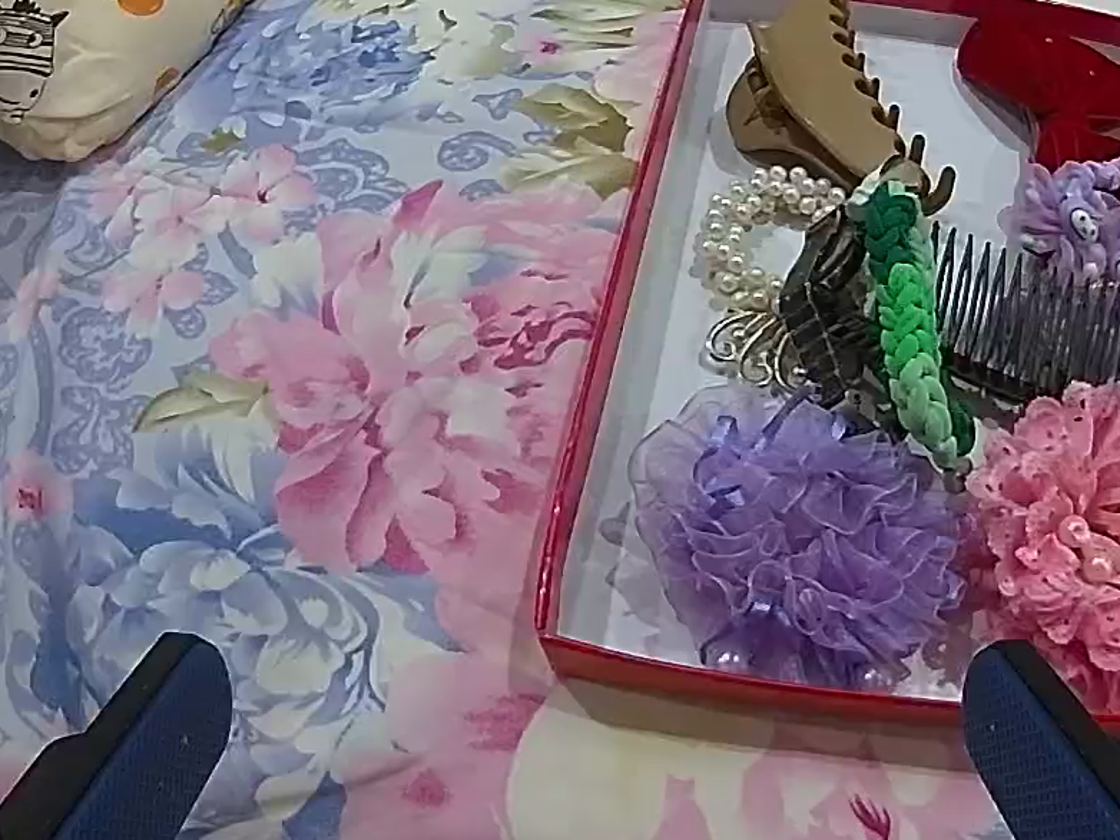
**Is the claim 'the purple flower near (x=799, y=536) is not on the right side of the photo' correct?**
no

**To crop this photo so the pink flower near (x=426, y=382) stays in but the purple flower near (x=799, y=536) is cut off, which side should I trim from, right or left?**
right

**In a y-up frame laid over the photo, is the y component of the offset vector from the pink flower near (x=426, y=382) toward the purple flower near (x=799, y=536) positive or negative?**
negative

